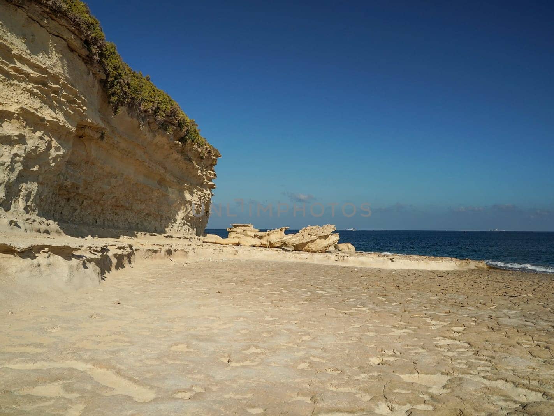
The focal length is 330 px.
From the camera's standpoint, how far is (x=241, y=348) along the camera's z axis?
480 cm

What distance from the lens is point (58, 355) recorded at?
4.07 meters

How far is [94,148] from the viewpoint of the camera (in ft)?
45.1

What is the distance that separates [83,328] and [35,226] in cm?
578

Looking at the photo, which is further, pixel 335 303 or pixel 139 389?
pixel 335 303

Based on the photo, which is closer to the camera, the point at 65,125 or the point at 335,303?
the point at 335,303

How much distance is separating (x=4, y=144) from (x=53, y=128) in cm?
193

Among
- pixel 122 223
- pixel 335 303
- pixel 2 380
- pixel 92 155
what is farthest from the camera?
pixel 122 223

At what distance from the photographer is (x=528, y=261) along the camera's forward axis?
105 ft

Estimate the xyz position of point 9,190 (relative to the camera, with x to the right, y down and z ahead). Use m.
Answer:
(-7.15, -0.46, 9.03)

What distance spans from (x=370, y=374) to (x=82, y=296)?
580 centimetres

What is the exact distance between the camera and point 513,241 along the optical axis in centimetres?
7410

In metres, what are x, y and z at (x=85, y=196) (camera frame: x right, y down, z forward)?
(-8.06, -0.49, 14.14)

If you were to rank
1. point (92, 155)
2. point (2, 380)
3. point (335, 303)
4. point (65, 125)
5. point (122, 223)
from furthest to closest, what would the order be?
point (122, 223) > point (92, 155) > point (65, 125) > point (335, 303) > point (2, 380)

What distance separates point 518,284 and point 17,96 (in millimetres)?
19355

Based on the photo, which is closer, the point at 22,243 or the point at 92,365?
the point at 92,365

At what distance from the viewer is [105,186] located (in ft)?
49.6

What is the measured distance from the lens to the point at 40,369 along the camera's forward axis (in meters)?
3.66

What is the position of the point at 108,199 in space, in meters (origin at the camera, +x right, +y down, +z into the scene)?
(-7.86, -0.38, 15.69)

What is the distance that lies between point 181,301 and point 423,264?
17.0 m

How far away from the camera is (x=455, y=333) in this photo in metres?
5.86

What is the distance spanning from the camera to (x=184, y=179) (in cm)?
2307

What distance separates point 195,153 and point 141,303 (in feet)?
57.6
